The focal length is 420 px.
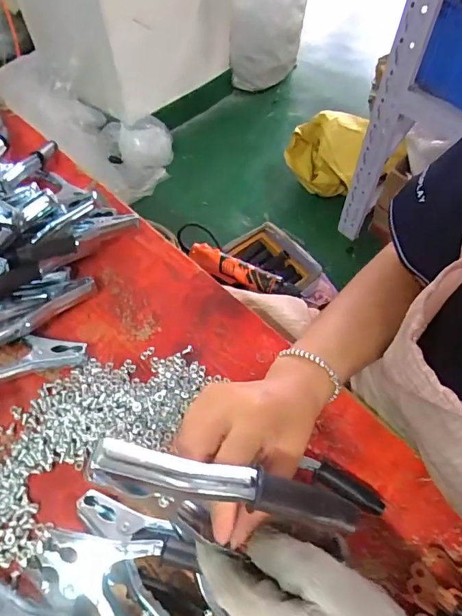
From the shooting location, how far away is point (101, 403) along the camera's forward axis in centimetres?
41.6

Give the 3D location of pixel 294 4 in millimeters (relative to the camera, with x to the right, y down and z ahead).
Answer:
(284, -1363, 1880)

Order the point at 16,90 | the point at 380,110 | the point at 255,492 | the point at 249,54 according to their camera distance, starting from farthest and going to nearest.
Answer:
the point at 249,54
the point at 16,90
the point at 380,110
the point at 255,492

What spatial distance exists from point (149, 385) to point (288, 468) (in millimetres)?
193

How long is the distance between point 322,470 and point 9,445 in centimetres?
29.3

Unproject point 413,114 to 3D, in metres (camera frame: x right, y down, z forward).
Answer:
(0.518, -0.550, 1.196)

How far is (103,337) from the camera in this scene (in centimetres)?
46.4

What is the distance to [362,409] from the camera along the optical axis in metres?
0.42

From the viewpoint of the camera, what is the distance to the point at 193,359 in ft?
1.47

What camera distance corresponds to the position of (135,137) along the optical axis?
5.622ft

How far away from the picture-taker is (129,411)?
1.337 ft

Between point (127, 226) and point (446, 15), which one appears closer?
point (127, 226)

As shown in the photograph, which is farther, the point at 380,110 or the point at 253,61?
the point at 253,61

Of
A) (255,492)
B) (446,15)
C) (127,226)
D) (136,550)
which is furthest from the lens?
(446,15)

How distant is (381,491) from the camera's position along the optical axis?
0.38 meters

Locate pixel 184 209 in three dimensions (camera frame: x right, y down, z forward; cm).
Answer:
(-19.7, -41.1, 174.3)

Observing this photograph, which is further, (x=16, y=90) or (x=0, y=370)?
(x=16, y=90)

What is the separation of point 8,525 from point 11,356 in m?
0.17

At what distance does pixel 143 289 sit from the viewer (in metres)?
0.50

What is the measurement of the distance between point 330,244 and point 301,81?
1160 millimetres

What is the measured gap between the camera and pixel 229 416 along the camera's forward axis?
265mm

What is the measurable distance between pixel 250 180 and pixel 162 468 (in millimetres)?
1771

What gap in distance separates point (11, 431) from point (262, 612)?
0.29m
